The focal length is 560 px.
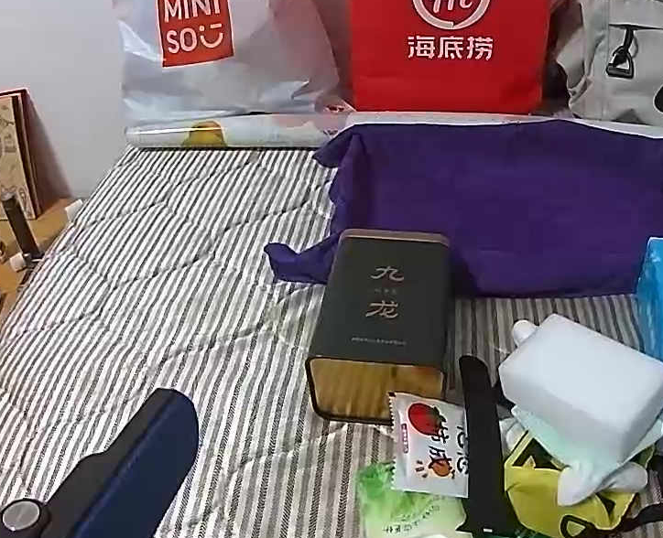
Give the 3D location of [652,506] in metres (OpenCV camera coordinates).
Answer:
(0.182, 0.146, 0.272)

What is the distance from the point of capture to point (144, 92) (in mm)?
612

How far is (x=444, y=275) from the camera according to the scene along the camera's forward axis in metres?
0.356

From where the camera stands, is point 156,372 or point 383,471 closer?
point 383,471

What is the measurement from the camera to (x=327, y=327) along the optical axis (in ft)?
1.078

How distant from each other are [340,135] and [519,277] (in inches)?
9.68

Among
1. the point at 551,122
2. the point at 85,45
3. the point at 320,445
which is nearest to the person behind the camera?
the point at 320,445

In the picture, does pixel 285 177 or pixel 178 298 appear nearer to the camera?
pixel 178 298

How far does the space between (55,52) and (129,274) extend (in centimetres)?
50.0

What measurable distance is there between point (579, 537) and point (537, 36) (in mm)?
518

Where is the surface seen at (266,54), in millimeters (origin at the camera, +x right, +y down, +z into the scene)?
(-75, -223, 561)

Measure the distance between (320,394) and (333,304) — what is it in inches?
2.19

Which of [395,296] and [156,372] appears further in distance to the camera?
[156,372]

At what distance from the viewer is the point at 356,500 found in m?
0.308

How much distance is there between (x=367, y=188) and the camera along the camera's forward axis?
524 mm

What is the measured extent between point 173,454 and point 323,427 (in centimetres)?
25.4

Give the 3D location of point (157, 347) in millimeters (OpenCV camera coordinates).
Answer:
(-134, 60, 412)

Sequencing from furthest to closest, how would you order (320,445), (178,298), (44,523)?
(178,298), (320,445), (44,523)

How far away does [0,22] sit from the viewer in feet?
2.365

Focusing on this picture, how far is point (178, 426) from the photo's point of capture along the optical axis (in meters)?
0.105

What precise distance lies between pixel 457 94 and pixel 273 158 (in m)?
0.224

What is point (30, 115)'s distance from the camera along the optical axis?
0.825 metres

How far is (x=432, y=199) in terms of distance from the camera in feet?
1.681
